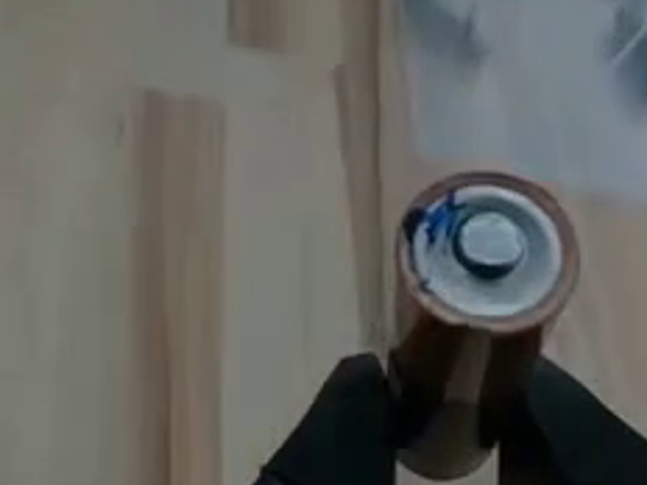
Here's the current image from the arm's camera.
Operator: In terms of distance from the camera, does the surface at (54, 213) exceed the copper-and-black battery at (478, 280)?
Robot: Yes
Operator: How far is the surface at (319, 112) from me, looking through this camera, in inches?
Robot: 13.1in
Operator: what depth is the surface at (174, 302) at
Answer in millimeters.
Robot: 271mm
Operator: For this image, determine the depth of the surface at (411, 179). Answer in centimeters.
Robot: 32.7cm
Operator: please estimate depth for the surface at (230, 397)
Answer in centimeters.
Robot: 25.9cm
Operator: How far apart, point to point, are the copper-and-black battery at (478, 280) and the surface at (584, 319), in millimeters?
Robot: 247mm
